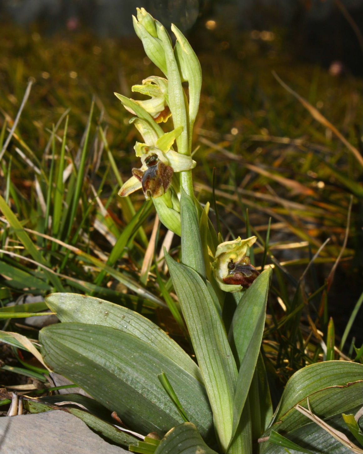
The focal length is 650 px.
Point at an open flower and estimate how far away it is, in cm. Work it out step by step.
Location: (155, 162)
Edge pixels: (145, 198), (164, 133)
Apparent size = sqrt((164 - 145)^2 + (198 - 133)^2) = 68 px
Physical size ≈ 1.8 cm
Distance from the camera = focal length * physical size / apparent size = 650 * 1.8 / 68 = 17.2 cm
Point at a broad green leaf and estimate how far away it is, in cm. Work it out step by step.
Location: (248, 338)
Edge pixels: (232, 436), (265, 269)
Apparent size = sqrt((265 - 232)^2 + (436 - 269)^2) = 170 px
Physical size ≈ 4.5 cm
Distance from the camera = focal length * physical size / apparent size = 650 * 4.5 / 170 = 17.2 cm
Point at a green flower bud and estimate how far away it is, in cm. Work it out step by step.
Location: (150, 40)
Edge pixels: (138, 11), (166, 75)
Apparent size = sqrt((166 - 138)^2 + (75 - 11)^2) = 70 px
Physical size ≈ 1.9 cm
Distance from the camera = focal length * physical size / apparent size = 650 * 1.9 / 70 = 17.6 cm
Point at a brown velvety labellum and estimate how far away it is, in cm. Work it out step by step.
Location: (154, 178)
Edge pixels: (152, 197), (157, 156)
Apparent size = sqrt((157 - 152)^2 + (197 - 156)^2) = 41 px
Physical size ≈ 1.1 cm
Distance from the camera = focal length * physical size / apparent size = 650 * 1.1 / 41 = 17.4 cm
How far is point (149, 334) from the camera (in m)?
0.19
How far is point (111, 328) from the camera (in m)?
0.18
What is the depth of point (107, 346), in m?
0.18
